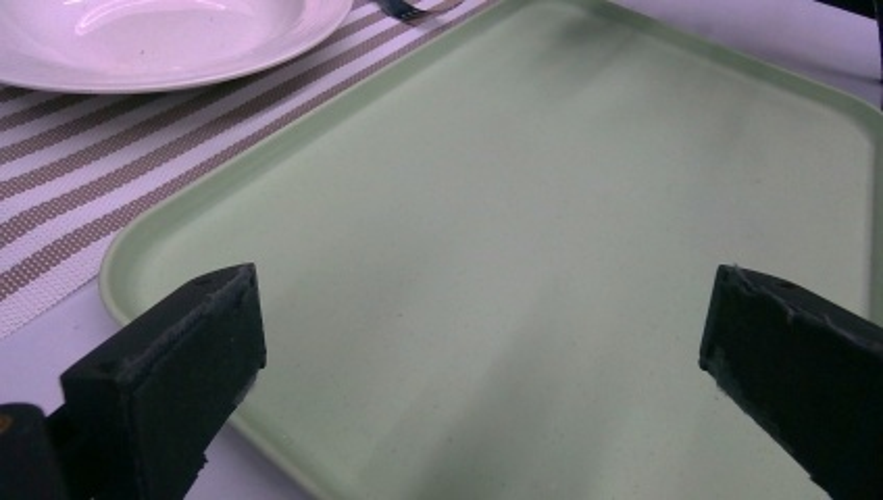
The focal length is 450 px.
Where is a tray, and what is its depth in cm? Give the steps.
Position in the image: (488, 221)
Edges: (111, 250), (871, 250)
Size in pixels = 871 − 111 = 760 px
True size ≈ 34.3 cm
Distance from the camera = focal length × true size / size in pixels = 450 × 34.3 / 760 = 20.3 cm
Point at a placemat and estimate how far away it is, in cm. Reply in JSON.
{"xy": [103, 153], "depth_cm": 20.8}
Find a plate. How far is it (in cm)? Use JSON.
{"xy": [82, 46], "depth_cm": 24.6}
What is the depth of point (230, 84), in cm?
25.3
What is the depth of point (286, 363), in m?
0.156
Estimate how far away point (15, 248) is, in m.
0.172
